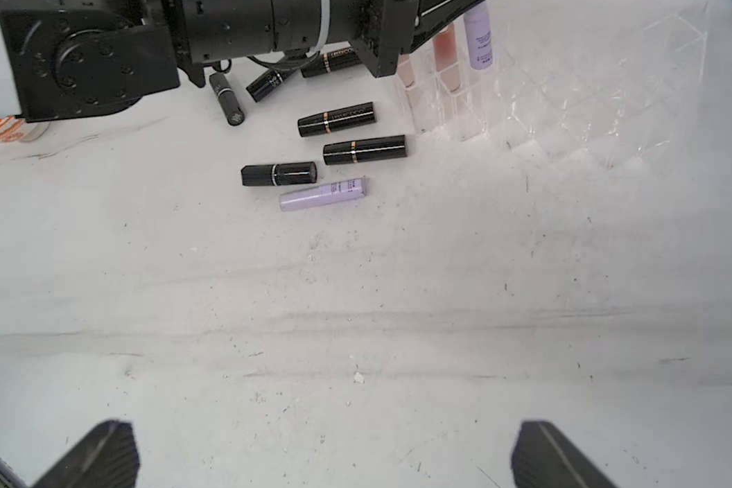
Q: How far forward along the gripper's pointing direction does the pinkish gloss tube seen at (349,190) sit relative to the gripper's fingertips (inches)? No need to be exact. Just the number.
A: 12
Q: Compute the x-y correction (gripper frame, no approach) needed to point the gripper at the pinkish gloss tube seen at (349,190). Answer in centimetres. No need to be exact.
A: right 2 / down 11
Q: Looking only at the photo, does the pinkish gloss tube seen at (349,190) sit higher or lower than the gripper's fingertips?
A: higher
